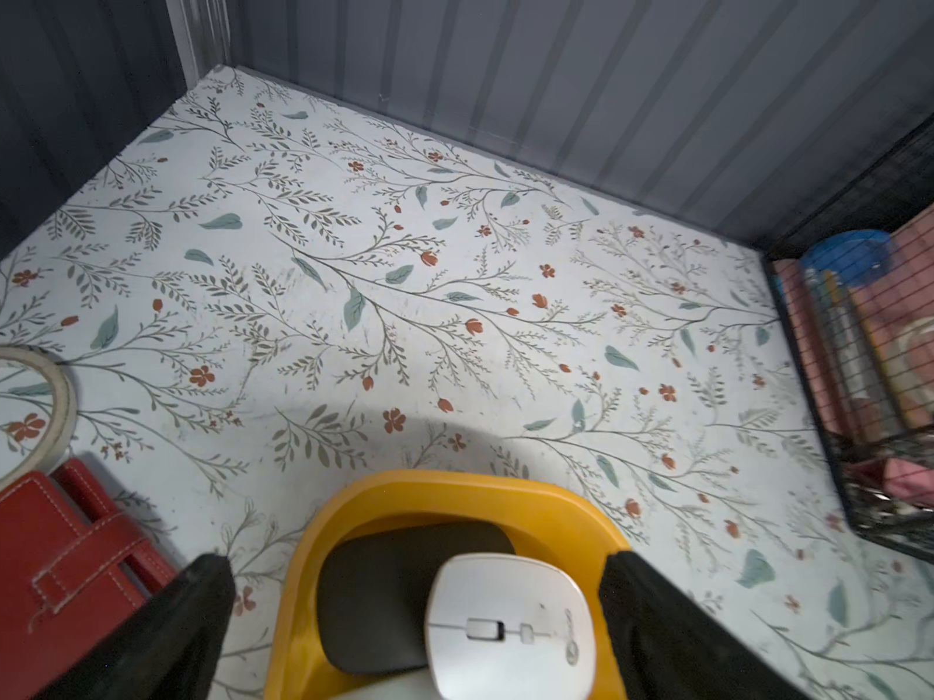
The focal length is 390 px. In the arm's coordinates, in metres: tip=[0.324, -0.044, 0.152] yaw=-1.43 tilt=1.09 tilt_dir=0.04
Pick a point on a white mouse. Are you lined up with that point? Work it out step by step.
White mouse: at (507, 623)
Where the gripper would land if it went straight down: (366, 609)
Gap right in the picture ≈ 0.059 m
Gap up in the picture ≈ -0.007 m
Picture right, in the arm's axes = (cos(yaw), sin(yaw)) = (cos(-1.43), sin(-1.43)) = (0.140, -0.990)
Picture up, in the arm's axes = (-sin(yaw), cos(yaw)) = (0.990, 0.140)
Move = gap right × picture right + gap up × picture up = 0.059 × (0.140, -0.990) + (-0.007) × (0.990, 0.140) = (0.001, -0.059) m
New position = tip + move = (0.324, -0.044) + (0.001, -0.059) = (0.325, -0.103) m
Distance to move = √(0.001² + (-0.059)²) = 0.059 m
Lined up (within 0.02 m)? 0.059 ≥ 0.02, so no
